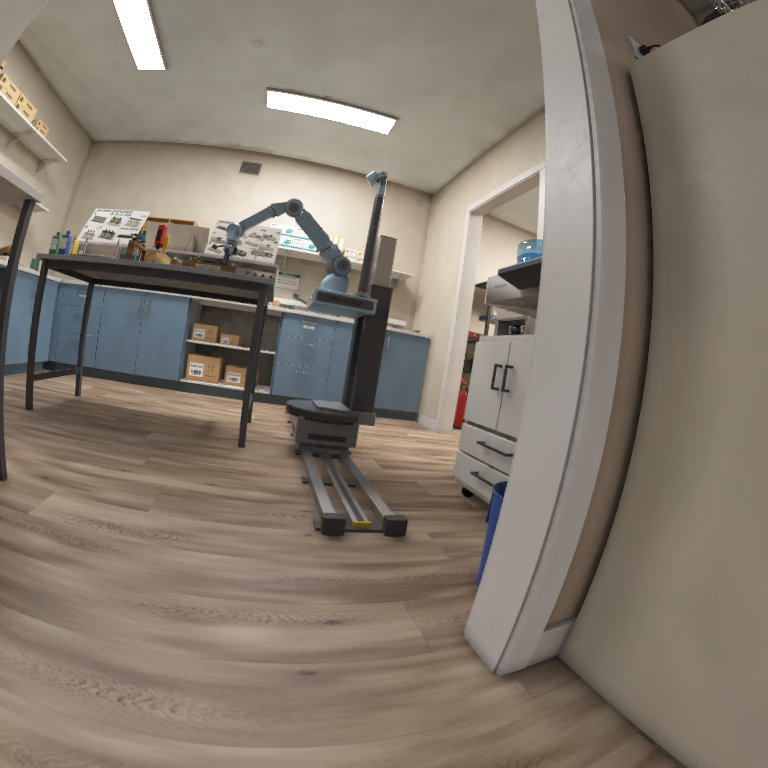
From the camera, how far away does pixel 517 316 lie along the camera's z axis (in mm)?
1852

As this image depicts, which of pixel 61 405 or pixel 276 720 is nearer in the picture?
pixel 276 720

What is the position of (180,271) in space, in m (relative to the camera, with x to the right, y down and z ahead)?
(-0.999, -0.552, 1.564)

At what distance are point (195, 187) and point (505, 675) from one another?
14.892 feet

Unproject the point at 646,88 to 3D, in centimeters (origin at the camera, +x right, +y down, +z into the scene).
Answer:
(55.8, -62.9, 45.9)

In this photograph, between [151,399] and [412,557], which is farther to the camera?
[151,399]

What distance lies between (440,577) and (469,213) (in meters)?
3.194

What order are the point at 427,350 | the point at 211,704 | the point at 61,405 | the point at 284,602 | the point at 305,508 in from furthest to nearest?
the point at 427,350 > the point at 61,405 > the point at 305,508 > the point at 284,602 > the point at 211,704

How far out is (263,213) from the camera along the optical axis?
169.6cm

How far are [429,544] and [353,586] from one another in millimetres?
359

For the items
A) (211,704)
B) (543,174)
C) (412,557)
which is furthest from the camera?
(543,174)

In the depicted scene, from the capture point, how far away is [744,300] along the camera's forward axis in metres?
0.343

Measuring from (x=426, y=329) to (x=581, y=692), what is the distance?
359.8 cm

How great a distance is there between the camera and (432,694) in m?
0.462

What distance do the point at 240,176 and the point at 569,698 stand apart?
4.601 metres

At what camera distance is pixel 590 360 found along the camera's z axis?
0.482 m

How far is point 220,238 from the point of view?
74.78 inches

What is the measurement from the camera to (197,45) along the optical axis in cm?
168.5

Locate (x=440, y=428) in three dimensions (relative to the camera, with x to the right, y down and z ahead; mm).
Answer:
(507, 400, 3271)

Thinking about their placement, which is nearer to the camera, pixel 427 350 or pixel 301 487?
pixel 301 487

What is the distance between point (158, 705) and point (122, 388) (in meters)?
3.023

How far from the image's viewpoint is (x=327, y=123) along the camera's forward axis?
287.7cm

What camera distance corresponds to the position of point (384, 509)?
3.984ft
